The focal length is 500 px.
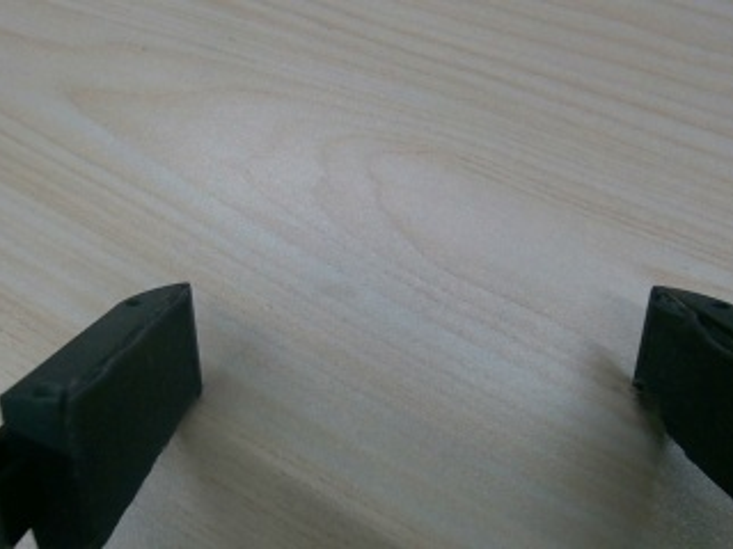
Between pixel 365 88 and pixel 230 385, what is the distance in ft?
0.291

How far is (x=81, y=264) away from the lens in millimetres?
113

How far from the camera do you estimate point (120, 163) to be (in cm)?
12.7

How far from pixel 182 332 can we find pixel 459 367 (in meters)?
0.054

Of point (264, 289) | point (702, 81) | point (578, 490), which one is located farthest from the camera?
point (702, 81)

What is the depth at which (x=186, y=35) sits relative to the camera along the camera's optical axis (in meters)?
0.150

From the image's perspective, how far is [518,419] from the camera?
0.096m

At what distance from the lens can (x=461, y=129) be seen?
0.132m

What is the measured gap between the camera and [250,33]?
0.494 ft

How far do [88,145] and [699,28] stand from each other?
0.596ft

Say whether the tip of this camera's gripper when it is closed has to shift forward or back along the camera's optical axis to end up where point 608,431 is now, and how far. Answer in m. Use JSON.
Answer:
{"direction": "back", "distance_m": 0.017}

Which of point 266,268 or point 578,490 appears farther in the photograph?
point 266,268

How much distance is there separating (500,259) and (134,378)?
79 mm

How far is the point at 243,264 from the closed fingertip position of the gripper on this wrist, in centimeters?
3.9

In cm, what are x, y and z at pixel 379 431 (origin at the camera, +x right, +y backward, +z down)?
(0.2, -9.5, 3.0)

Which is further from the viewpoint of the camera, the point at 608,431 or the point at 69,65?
the point at 69,65

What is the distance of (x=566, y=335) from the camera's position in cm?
10.5

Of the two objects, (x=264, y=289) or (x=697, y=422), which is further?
(x=264, y=289)

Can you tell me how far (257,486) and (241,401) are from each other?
16mm

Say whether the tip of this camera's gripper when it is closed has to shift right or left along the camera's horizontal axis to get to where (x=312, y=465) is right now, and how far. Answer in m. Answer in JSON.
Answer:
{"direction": "left", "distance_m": 0.020}

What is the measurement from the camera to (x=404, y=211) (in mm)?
120

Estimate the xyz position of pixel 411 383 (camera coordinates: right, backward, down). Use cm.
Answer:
(0.9, -10.0, 2.2)

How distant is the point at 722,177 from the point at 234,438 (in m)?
0.132

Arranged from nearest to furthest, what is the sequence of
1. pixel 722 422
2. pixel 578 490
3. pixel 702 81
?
pixel 722 422 → pixel 578 490 → pixel 702 81

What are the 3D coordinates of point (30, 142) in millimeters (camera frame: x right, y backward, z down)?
(-88, -131, -35)

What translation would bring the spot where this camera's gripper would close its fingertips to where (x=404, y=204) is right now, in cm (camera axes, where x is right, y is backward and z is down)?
(-0.1, -0.8, -2.5)

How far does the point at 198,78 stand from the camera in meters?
0.141
